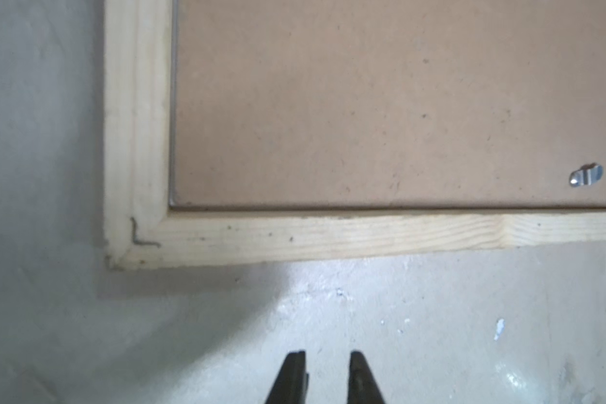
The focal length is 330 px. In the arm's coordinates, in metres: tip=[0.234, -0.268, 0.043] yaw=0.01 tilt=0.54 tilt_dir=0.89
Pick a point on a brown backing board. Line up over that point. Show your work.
Brown backing board: at (431, 55)
Going straight down, the gripper lands at: (290, 320)
Offset right in the picture ≈ 0.058 m
Offset up in the picture ≈ 0.098 m
Picture right, in the arm's axes = (cos(yaw), sin(yaw)) = (cos(0.01), sin(0.01)) = (1.000, 0.010)
Picture up, in the arm's axes = (-sin(yaw), cos(yaw)) = (-0.010, 1.000)
Move = offset right * picture right + offset up * picture up = 0.058 * (1.000, 0.010) + 0.098 * (-0.010, 1.000) = (0.057, 0.099) m
New position = tip + move = (0.234, -0.268) + (0.057, 0.099) = (0.291, -0.169) m
Length of the move = sqrt(0.057^2 + 0.099^2) = 0.114 m
Already lined up (within 0.02 m)? 0.114 >= 0.02, so no
